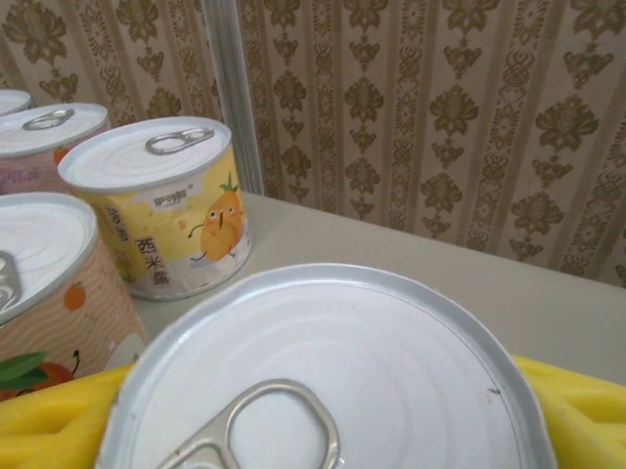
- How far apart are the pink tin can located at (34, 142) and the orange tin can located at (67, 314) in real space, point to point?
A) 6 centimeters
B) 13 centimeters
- B
